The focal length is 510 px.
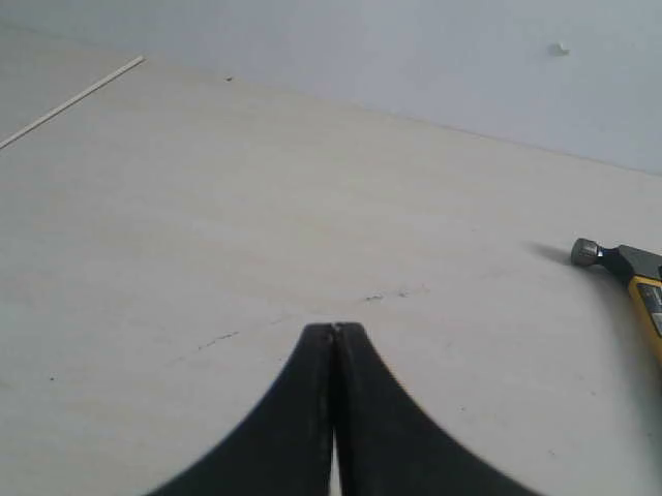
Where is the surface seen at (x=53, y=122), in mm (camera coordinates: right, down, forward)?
(-275, -103, 514)

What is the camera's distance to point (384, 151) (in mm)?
584

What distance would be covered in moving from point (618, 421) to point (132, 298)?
32.5cm

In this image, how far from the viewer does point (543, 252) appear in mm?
469

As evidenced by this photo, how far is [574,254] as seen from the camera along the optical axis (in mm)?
458

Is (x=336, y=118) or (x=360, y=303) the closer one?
(x=360, y=303)

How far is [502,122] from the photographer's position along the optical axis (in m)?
0.655

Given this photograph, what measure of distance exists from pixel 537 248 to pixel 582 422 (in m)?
0.186

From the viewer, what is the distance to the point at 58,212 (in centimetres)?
40.2

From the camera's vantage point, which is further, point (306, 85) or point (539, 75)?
point (306, 85)

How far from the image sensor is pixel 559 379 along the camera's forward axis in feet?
1.141

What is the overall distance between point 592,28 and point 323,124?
1.051 feet

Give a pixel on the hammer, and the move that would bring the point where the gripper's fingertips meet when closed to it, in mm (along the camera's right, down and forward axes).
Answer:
(621, 259), offset (248, -2, 321)

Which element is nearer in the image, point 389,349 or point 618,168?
point 389,349

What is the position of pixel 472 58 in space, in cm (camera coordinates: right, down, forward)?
(17.3, -20.1, 61.8)

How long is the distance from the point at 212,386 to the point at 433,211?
11.12 inches

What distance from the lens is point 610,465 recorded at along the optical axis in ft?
0.985

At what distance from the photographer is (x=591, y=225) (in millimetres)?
523
